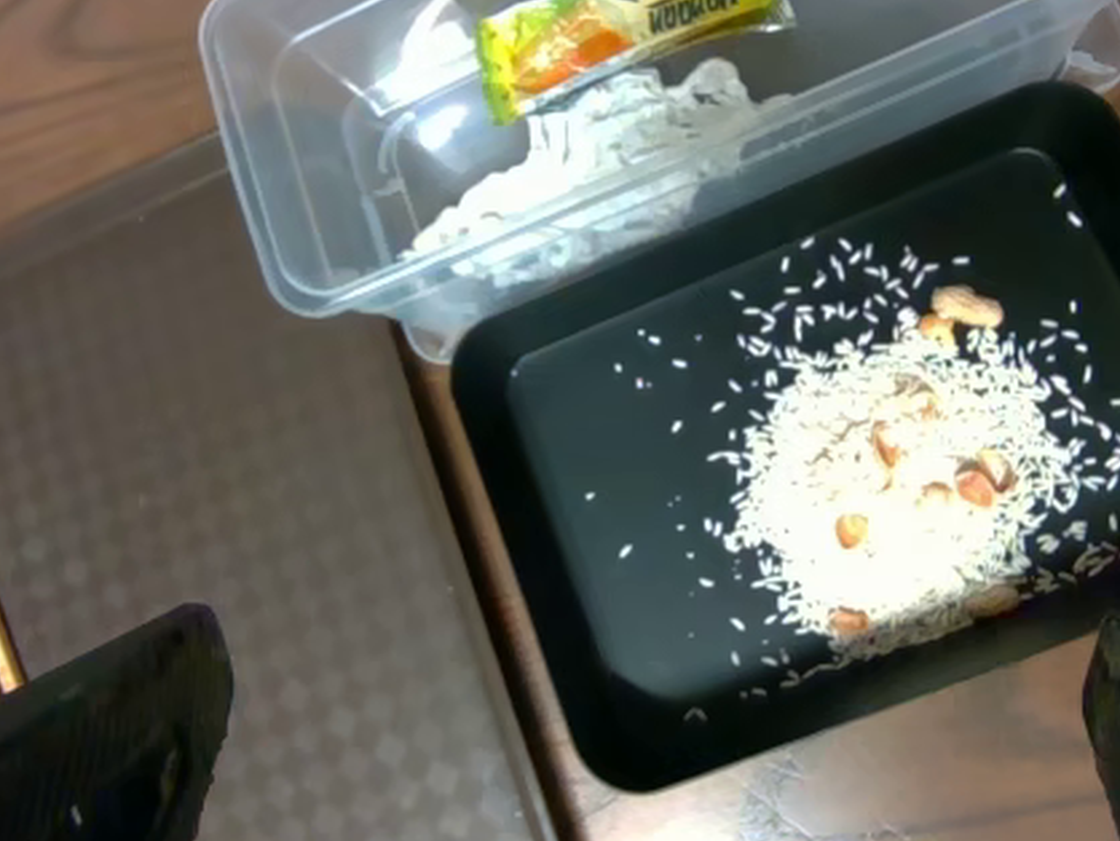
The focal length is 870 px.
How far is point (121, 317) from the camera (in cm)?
41.6
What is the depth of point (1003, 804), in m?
0.324
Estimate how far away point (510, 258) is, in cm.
31.7
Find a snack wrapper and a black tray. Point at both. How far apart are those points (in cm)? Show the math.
Snack wrapper: pixel (585, 33), depth ≈ 36.6 cm
Black tray: pixel (1014, 188), depth ≈ 35.7 cm
Offset across the image ≈ 18.9 cm
Depth offset = 36.6 - 35.7 = 0.9 cm
Total distance = sqrt(offset across the image^2 + depth offset^2) = sqrt(18.9^2 + 0.9^2) = 18.9 cm
